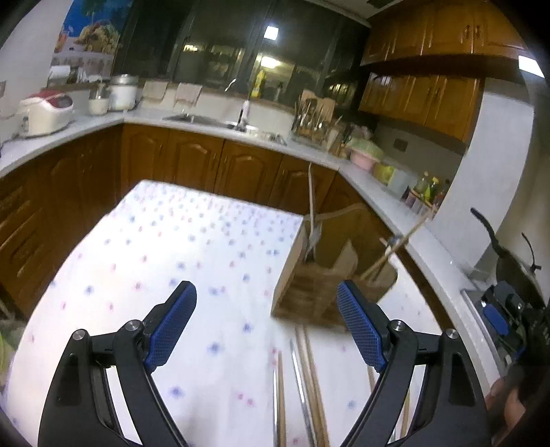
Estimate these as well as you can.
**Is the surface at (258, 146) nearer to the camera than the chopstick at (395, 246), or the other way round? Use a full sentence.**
The nearer to the camera, of the chopstick at (395, 246) and the surface at (258, 146), is the chopstick at (395, 246).

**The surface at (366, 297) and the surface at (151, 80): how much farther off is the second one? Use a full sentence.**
The camera's distance to the surface at (151, 80) is greater than its distance to the surface at (366, 297) by 100.0 cm.

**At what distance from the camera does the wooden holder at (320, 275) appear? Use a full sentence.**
Judging by eye, the wooden holder at (320, 275) is 24.4 cm from the camera.

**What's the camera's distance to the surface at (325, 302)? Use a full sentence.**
The surface at (325, 302) has a depth from the camera of 26.8 cm.

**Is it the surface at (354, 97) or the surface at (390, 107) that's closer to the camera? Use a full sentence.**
Of the surface at (354, 97) and the surface at (390, 107), the shallower in depth is the surface at (390, 107).

